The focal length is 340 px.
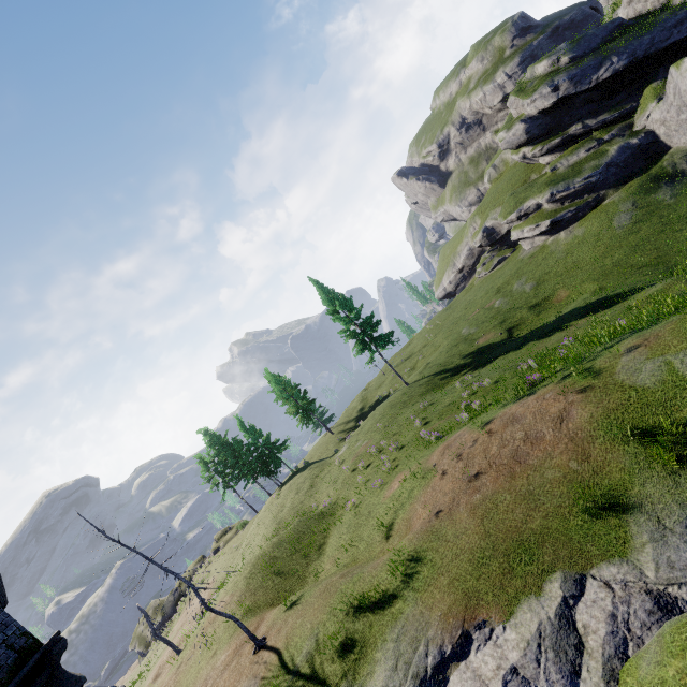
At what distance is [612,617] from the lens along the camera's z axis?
6988 millimetres

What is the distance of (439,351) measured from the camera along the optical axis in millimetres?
39906

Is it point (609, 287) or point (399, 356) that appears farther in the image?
point (399, 356)

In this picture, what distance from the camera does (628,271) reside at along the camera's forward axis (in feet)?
88.6

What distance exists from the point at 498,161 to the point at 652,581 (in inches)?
2440

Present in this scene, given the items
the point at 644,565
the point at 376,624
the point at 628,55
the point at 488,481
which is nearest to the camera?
the point at 644,565

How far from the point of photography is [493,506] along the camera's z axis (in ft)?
36.0

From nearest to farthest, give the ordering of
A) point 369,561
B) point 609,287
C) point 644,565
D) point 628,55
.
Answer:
point 644,565, point 369,561, point 609,287, point 628,55

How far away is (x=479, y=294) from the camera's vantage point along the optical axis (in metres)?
45.2

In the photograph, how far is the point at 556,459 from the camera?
34.8 ft

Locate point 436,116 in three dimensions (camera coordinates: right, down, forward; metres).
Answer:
(20.27, -49.57, 75.00)

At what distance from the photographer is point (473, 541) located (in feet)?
33.9

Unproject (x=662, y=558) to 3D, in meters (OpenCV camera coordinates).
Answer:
(6.71, 4.52, 7.22)

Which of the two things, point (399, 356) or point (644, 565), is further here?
point (399, 356)

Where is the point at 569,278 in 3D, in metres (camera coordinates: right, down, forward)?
(21.05, -6.05, 32.00)

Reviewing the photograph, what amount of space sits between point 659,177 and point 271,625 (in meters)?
45.4

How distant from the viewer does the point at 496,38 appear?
191 feet

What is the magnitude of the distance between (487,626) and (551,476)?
4.50 m

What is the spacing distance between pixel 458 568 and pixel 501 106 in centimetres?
7265

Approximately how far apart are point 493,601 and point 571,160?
148 ft

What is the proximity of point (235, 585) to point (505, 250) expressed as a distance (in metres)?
49.9

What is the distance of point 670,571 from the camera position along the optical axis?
6.98 metres

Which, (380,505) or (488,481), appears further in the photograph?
(380,505)
